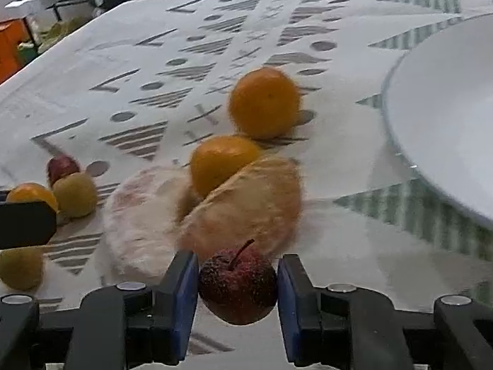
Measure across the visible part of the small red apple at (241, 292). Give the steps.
Physical size ~ 2.0 cm
Edge pixels: (223, 251), (255, 322)
Size in pixels = sqrt((255 - 223)**2 + (322 - 251)**2) = 78 px
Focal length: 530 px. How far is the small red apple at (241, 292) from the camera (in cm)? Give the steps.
Distance = focal length * physical size / size in pixels = 530 * 2.0 / 78 = 13.6 cm
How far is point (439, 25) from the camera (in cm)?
37.4
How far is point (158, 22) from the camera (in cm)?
54.0
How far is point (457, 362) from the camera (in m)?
0.072
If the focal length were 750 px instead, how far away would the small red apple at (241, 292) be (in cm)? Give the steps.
Distance = focal length * physical size / size in pixels = 750 * 2.0 / 78 = 19.2 cm
